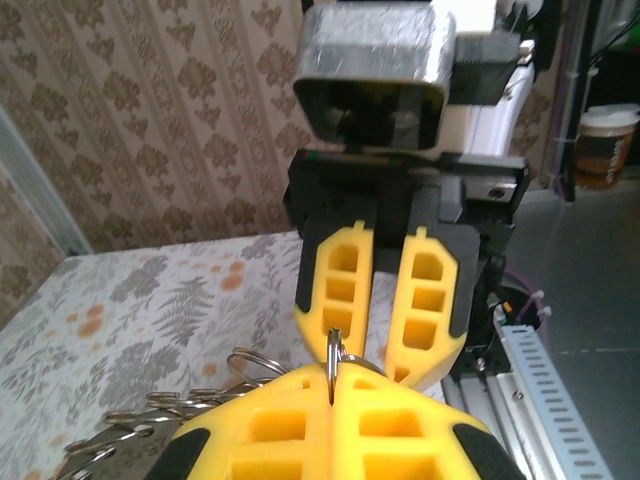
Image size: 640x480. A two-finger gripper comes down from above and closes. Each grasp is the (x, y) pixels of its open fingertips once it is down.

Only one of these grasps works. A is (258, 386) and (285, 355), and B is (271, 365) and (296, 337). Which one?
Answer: A

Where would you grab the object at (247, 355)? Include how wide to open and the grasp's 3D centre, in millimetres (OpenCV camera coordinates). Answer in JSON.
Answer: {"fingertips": [[249, 374], [268, 356]], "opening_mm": 34, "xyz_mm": [-85, 164, 512]}

